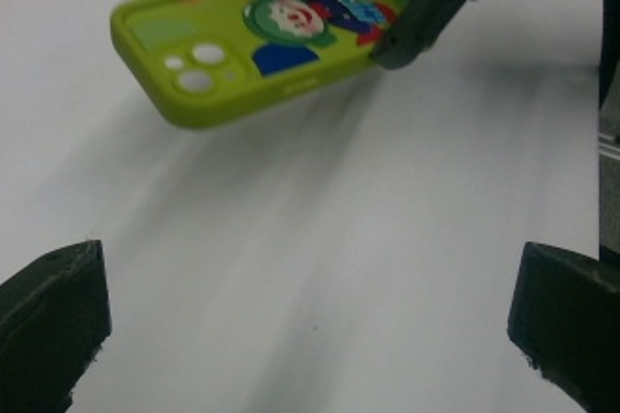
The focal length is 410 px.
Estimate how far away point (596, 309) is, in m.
0.070
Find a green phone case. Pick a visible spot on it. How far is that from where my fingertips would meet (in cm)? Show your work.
Where the fingertips would meet: pixel (309, 252), depth ≈ 11.2 cm
Green phone case: pixel (223, 56), depth ≈ 16.9 cm
Ahead = object depth − fingertip depth = 16.9 − 11.2 = 5.7 cm
Right of the fingertips ≈ -3.0 cm
Down from the fingertips ≈ -7.7 cm
Distance = √(ahead² + right² + down²) = √(5.7² + (-3.0)² + (-7.7)²) = 10.0 cm
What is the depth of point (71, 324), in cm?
7.2
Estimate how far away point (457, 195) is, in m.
0.242
